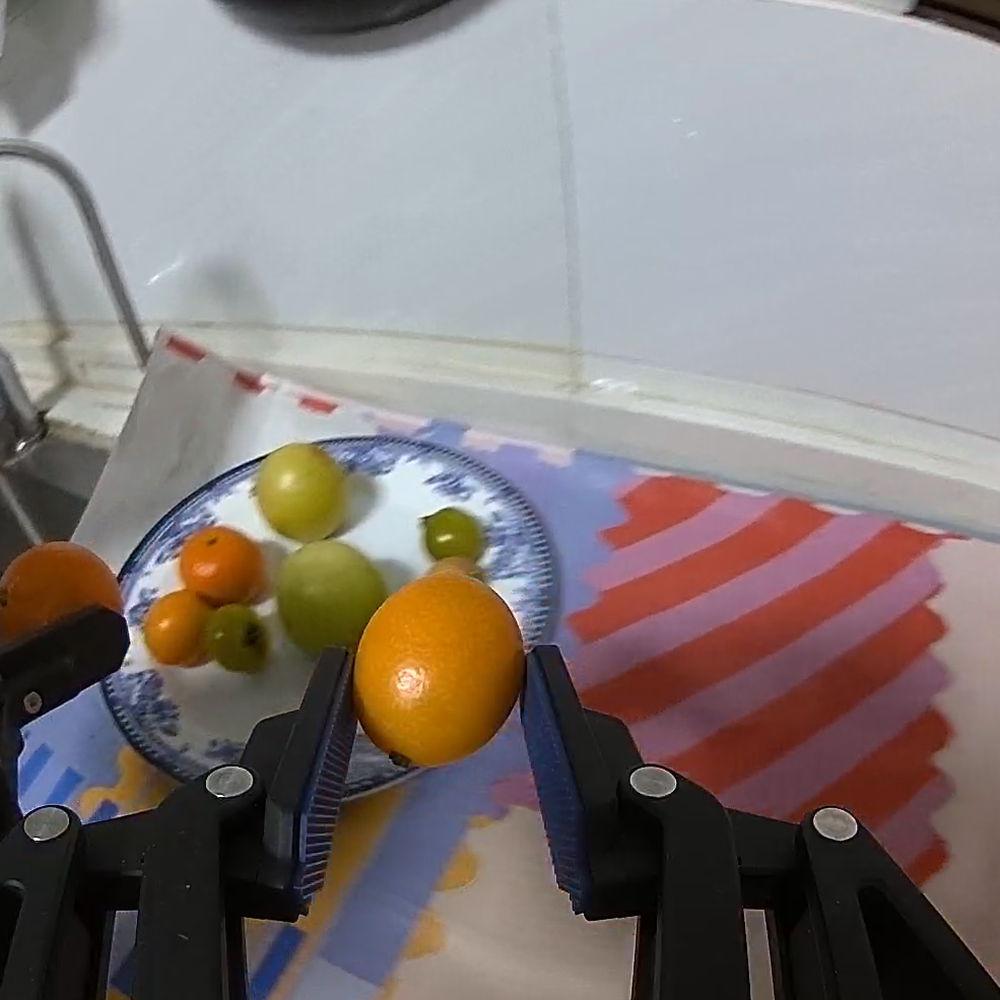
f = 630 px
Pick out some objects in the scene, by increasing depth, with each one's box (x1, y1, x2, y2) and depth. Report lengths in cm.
1. blue and white plate: [102, 437, 558, 796], 23.8 cm
2. green fruit: [275, 540, 388, 656], 24.7 cm
3. green fruit: [205, 604, 270, 673], 25.1 cm
4. green fruit: [420, 508, 484, 561], 28.4 cm
5. green fruit: [254, 444, 346, 542], 29.9 cm

